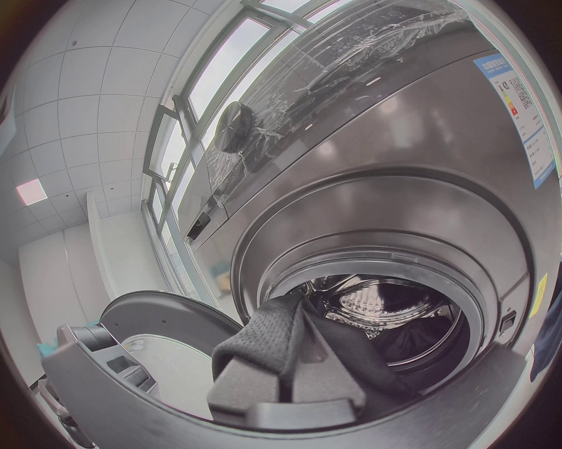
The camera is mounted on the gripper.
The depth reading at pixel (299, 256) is 166 mm.
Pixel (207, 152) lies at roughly 208 mm from the camera.
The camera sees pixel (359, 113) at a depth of 88 mm.
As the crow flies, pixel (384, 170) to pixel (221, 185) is 177 mm.
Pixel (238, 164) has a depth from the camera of 159 mm.
